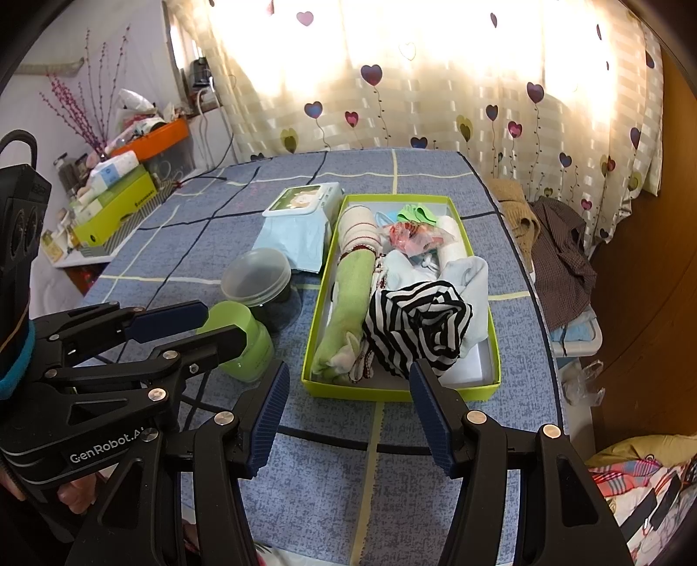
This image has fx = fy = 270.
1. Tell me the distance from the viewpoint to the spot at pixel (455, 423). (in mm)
72 mm.
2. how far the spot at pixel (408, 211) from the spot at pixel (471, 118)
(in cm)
48.3 cm.
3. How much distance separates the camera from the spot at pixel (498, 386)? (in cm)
16.8 cm.
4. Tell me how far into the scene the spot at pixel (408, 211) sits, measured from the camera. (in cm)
32.0 cm.
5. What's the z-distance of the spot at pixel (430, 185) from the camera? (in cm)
44.2 cm.
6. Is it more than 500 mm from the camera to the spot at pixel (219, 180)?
Yes.
